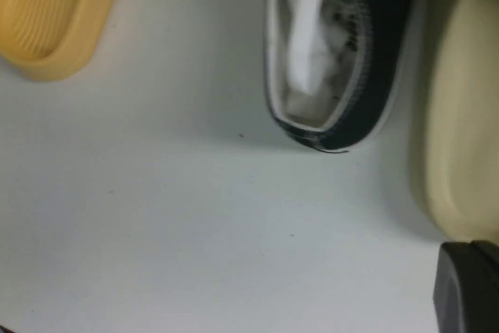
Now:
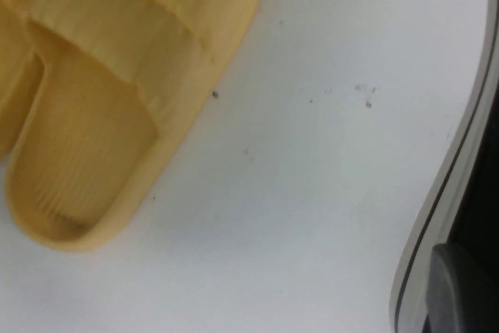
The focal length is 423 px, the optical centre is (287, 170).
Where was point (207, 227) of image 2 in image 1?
[159, 57]
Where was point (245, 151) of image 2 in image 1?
out of view
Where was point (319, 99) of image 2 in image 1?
out of view
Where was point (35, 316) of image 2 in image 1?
[35, 167]
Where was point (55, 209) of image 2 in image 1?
[25, 50]
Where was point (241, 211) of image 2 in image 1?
[185, 35]
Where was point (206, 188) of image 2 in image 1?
[153, 20]
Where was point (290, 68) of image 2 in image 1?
out of view
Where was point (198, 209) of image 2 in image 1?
[149, 42]
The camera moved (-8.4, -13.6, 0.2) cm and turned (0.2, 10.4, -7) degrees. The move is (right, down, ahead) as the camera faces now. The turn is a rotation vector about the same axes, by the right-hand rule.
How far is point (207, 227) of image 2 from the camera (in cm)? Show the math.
Same point in image 1: (159, 57)
Lens distortion: small
Without the rotation = (159, 57) rotated by (-0.2, -10.4, 7) degrees = (86, 30)
Disparity in y = 30 - 227 = -197 px
Pixels from centre = 30 - 170 = -140 px
Depth = (focal length * move down - pixels from centre * move ahead) / disparity = (423 * (-13.6) - (-140) * 0.2) / (-197) = (-5752.8 - (-28)) / (-197) = -5724.8 / (-197) = 29.1 cm
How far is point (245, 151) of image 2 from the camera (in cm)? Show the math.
Same point in image 1: out of view, so can't triangulate
Depth by eye ~ 28.8 cm
